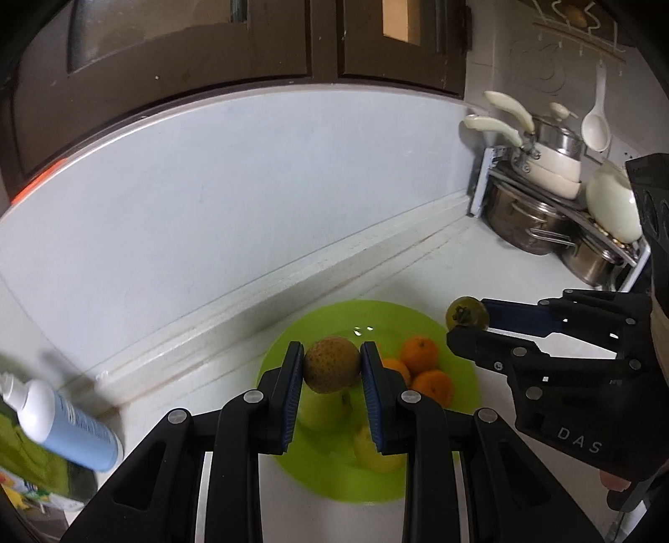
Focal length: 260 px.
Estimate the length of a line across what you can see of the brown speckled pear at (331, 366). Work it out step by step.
Actual size ≈ 2.7 cm
Opposite edges: (331, 335), (331, 394)
Apparent size = 394 - 335 = 59 px
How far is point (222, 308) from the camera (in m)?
0.263
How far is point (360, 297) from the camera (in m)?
0.341
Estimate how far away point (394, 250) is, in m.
0.397
